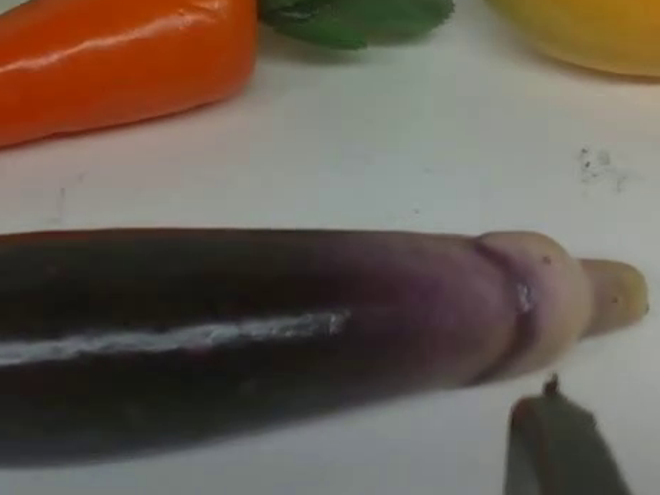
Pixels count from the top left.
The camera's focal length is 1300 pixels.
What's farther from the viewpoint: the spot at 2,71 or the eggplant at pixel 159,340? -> The spot at 2,71
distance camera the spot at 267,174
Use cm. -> 31.6 cm
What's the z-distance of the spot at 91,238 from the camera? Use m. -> 0.255 m
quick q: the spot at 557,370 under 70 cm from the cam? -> Yes
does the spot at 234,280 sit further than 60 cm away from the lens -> No
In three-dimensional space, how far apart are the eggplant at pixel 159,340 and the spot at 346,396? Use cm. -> 3.9 cm
